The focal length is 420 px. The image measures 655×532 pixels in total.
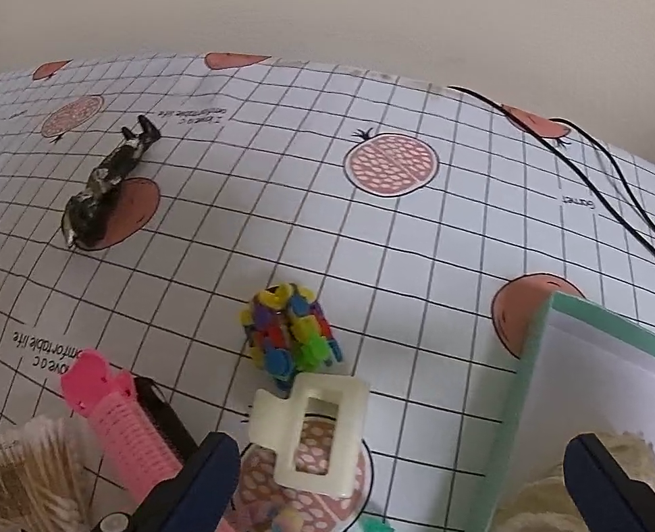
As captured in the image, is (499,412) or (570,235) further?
(570,235)

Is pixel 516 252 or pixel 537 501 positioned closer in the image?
pixel 537 501

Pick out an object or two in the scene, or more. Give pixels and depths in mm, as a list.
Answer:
- pink hair roller (130, 445): 136 mm
- coloured block toy (289, 334): 183 mm
- black hair clip (108, 182): 245 mm

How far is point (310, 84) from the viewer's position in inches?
13.61

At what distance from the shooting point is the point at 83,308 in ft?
0.745

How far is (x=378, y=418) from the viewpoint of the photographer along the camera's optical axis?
0.190m

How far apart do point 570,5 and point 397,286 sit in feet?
0.992

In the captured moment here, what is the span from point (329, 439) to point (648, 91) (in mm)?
415

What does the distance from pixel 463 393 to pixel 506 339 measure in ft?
0.141

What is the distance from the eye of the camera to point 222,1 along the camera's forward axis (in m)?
0.372

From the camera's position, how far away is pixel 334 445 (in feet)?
0.509

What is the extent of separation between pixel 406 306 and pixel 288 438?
100mm

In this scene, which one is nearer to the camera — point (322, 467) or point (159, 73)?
point (322, 467)

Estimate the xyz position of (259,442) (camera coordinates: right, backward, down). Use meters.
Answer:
(-0.030, -0.160, 0.072)

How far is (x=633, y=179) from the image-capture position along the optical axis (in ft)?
0.970

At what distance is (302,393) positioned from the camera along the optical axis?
0.174m

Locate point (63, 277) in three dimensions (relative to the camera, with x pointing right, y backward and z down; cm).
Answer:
(-17.9, -24.0, 0.1)

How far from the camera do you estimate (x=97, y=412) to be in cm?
14.5
